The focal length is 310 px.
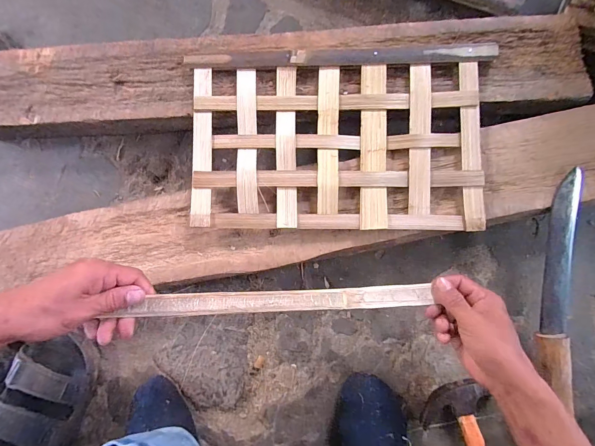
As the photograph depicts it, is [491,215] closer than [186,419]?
Yes

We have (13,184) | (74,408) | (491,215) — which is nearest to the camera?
(491,215)

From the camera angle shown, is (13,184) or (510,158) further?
(13,184)

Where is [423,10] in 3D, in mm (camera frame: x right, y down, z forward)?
(180, -304, 444)

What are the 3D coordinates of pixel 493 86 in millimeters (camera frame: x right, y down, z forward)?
(244, -170, 387)

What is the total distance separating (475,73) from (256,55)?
275mm

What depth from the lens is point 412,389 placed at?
1.383 feet

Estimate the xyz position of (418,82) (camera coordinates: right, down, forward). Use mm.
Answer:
(148, -173, 381)

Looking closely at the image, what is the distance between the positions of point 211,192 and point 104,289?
161 millimetres

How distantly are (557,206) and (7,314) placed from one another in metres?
0.56

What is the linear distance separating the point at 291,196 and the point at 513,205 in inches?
10.46

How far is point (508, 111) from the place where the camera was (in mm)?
394

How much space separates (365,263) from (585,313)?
0.973ft

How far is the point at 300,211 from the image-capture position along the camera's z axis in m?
0.39

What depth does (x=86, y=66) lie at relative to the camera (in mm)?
423

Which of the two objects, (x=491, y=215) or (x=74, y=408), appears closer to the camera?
(x=491, y=215)

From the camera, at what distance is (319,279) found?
0.44m

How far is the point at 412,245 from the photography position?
43.1cm

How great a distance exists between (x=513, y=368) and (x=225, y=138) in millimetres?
395

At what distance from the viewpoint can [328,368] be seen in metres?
0.43

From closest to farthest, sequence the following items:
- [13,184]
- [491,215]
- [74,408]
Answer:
[491,215] < [74,408] < [13,184]

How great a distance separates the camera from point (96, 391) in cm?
45.2

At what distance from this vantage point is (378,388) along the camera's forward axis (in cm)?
40.9
